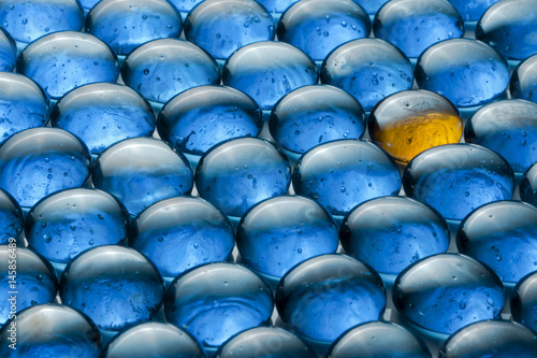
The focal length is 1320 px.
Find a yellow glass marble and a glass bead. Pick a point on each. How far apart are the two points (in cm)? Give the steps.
Yellow glass marble: at (414, 124), depth ≈ 23.9 cm
Glass bead: at (459, 179), depth ≈ 22.6 cm
Offset in the image plane ≈ 1.2 cm
Depth offset = 23.9 − 22.6 = 1.3 cm
Total distance = √(offset in the image plane² + depth offset²) = √(1.2² + 1.3²) = 1.8 cm
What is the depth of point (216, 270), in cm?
20.6
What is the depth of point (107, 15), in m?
0.263
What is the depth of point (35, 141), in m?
0.230
